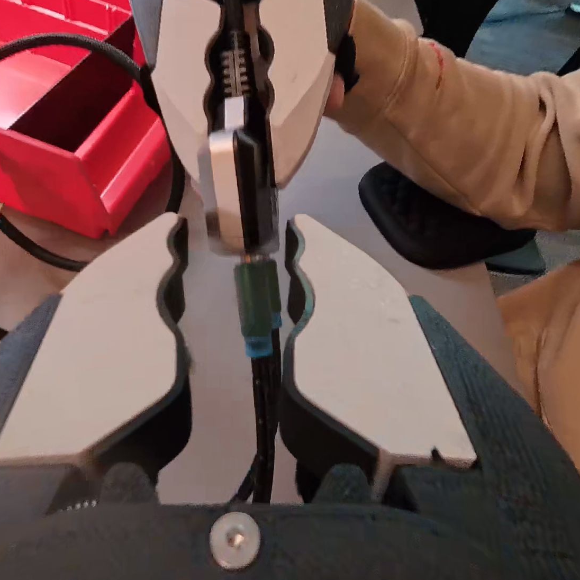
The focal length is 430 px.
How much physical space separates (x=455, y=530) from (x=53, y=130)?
36.1cm

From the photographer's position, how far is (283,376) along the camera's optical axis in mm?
78

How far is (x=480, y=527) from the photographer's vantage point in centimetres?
6.2

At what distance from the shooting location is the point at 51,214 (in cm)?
30.1

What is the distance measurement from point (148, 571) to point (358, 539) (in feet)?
0.079

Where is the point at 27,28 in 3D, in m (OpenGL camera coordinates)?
(-0.268, 0.266, -0.377)

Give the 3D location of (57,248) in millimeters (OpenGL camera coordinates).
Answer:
(-184, 34, -311)

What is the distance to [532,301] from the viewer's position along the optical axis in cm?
43.1

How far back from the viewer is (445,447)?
7.0cm

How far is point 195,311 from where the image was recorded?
1.048 ft

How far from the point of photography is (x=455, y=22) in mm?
925

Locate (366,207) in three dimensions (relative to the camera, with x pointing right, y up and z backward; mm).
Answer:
(69, 83, -417)

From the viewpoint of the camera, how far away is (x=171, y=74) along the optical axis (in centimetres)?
15.6

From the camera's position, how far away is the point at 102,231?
1.018ft
